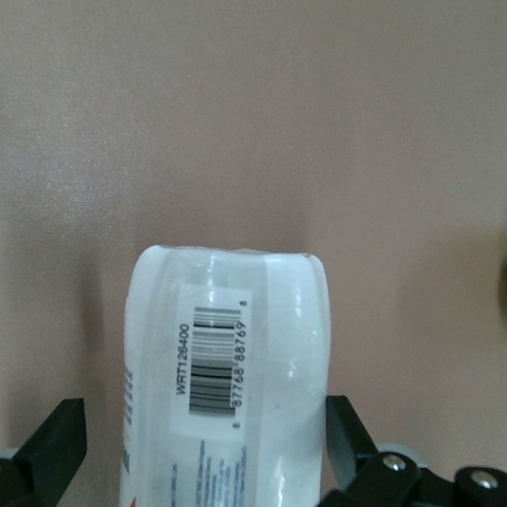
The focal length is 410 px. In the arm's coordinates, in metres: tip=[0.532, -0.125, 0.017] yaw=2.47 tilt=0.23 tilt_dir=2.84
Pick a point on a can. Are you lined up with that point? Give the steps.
Can: pixel (227, 370)
Where the gripper would land: (205, 403)
Error right in the image ≈ 0.000 m
Error up in the image ≈ 0.027 m
Image right, in the arm's axes = (cos(yaw), sin(yaw)) = (cos(2.47), sin(2.47)) = (-0.783, 0.622)
Image up, in the arm's axes = (-sin(yaw), cos(yaw)) = (-0.622, -0.783)
Move = error right × image right + error up × image up = 0.000 × (-0.783, 0.622) + 0.027 × (-0.622, -0.783) = (-0.017, -0.021) m
Target = tip + move = (0.532, -0.125) + (-0.017, -0.021) = (0.515, -0.146) m
Length of the move = √((-0.017)² + (-0.021)²) = 0.027 m
Lined up (within 0.02 m)? 0.027 ≥ 0.02, so no
